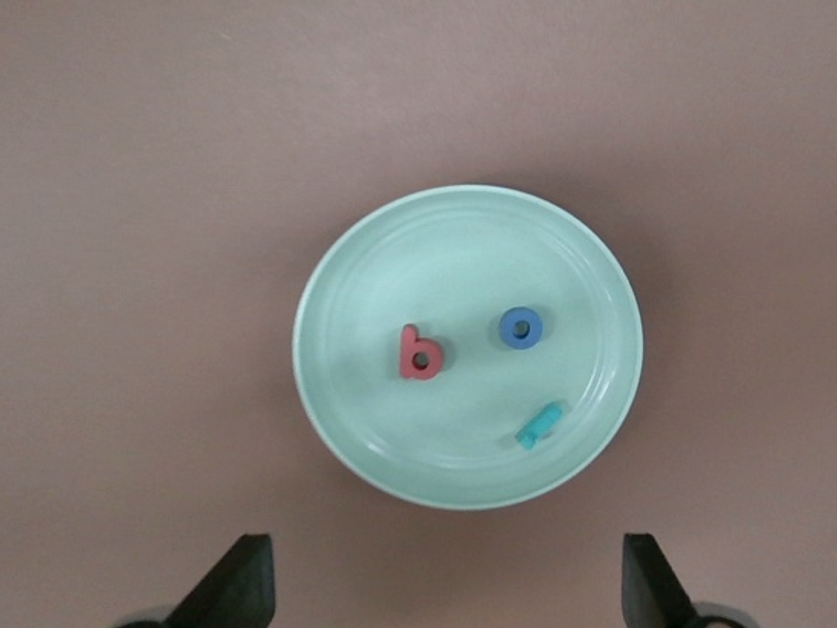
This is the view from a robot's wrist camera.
To center on the green plate at [443, 258], the arm must translate left.
To bring the jaws onto the green plate at [443, 258] vertically in the wrist view, the gripper should travel 8 cm up.
Projected onto the approach axis, the distance from the fingertips to the green plate at [443, 258] comes to 18 cm.
